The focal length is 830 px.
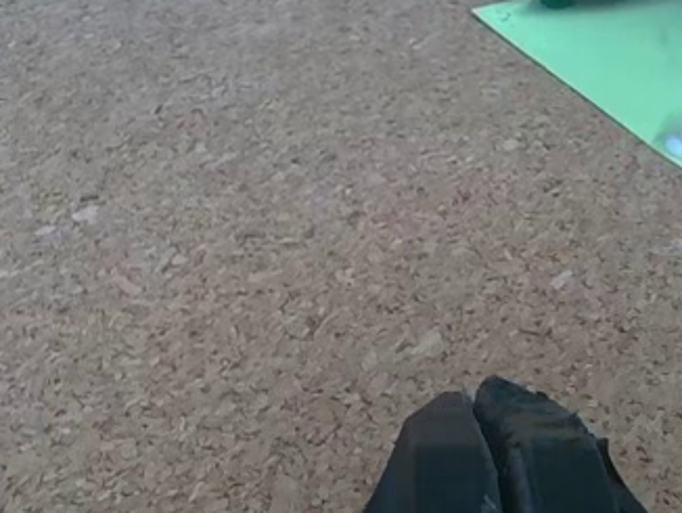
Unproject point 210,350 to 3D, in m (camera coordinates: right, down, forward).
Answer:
(-0.018, 0.014, 0.117)

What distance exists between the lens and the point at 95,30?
0.18 metres

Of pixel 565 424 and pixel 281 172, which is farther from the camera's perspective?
pixel 281 172

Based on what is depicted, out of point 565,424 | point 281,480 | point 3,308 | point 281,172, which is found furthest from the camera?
point 281,172

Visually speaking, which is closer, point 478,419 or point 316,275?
point 478,419

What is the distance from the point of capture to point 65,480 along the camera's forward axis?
0.333 feet

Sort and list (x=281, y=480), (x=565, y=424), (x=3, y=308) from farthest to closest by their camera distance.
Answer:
(x=3, y=308) → (x=281, y=480) → (x=565, y=424)

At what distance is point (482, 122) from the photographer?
15.7cm

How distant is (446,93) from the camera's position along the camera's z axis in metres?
0.17

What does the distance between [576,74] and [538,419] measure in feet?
0.35

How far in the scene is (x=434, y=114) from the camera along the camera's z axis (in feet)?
0.52

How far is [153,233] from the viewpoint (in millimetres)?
135

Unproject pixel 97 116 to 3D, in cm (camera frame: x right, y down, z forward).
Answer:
(-4.5, -2.6, 16.0)

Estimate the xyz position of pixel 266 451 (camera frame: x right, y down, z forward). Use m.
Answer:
(-0.009, 0.025, 0.104)

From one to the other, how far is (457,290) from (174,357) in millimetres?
43

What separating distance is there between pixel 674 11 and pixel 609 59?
1.16 inches

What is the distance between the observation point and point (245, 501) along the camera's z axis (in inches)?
3.87

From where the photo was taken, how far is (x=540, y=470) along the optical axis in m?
0.07

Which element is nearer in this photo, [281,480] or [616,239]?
[281,480]

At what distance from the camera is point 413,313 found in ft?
0.40

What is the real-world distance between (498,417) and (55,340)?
6.6 centimetres

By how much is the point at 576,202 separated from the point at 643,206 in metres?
0.01
